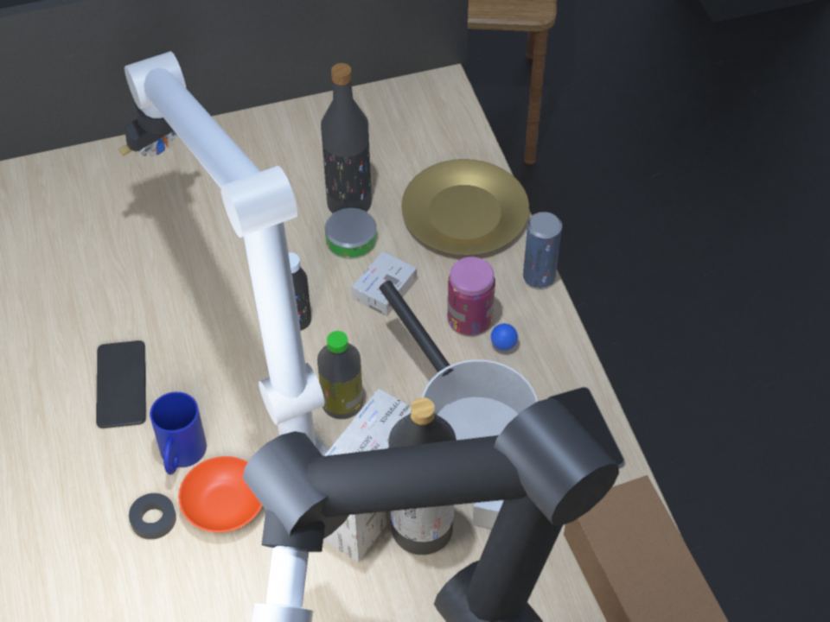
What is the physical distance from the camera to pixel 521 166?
3440 mm

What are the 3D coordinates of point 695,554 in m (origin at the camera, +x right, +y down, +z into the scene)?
(0.565, 0.490, 2.797)

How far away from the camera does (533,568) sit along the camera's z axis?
1.586 metres

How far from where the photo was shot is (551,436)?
1467mm

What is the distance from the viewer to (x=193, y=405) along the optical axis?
2.007 metres

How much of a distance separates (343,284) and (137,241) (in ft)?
1.169

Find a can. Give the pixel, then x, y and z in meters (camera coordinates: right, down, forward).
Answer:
(350, 232), at (-0.105, -0.127, 2.261)

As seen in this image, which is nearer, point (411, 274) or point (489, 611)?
point (489, 611)

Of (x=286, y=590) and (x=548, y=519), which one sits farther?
(x=286, y=590)

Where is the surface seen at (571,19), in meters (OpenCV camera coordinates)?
(0.425, -0.791, 3.766)

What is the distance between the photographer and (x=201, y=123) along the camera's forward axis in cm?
176.6

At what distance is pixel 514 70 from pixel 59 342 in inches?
71.55

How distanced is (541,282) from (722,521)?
0.893 m

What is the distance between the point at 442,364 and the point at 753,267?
4.723ft

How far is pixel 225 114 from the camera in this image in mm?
2474

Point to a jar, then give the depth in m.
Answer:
[470, 295], 2.100 m

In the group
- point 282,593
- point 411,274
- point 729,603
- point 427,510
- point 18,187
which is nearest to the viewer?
point 282,593

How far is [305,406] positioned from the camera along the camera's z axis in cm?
185.8

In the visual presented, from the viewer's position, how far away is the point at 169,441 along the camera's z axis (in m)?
1.964
